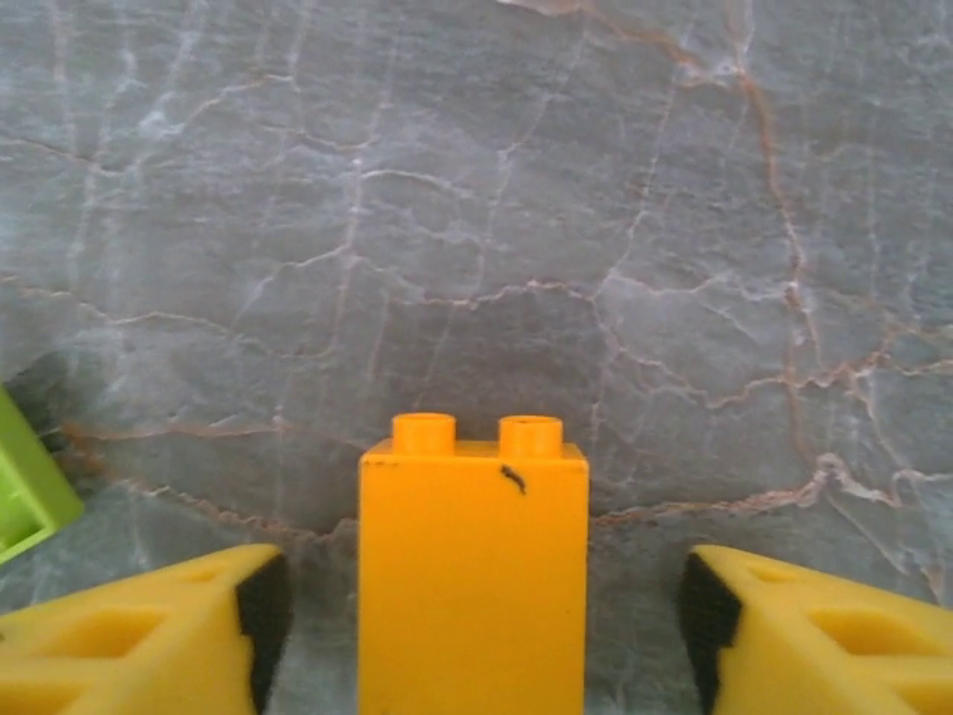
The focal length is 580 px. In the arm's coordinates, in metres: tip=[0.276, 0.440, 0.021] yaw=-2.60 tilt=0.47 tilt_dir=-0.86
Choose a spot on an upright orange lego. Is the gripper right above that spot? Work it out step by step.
Upright orange lego: pixel (474, 554)
Spot straight below the gripper: (484, 571)
Error right in the picture ≈ 0.000 m
Error up in the picture ≈ 0.007 m
Picture right, in the arm's axes = (cos(yaw), sin(yaw)) = (cos(-2.60), sin(-2.60)) = (-0.857, -0.516)
Picture up, in the arm's axes = (-sin(yaw), cos(yaw)) = (0.516, -0.857)
Move = error right × picture right + error up × picture up = 0.000 × (-0.857, -0.516) + 0.007 × (0.516, -0.857) = (0.004, -0.006) m
New position = tip + move = (0.276, 0.440) + (0.004, -0.006) = (0.280, 0.434) m
Distance to move = √(0.004² + (-0.006)²) = 0.007 m
Lined up (within 0.02 m)? 0.007 < 0.02, so yes
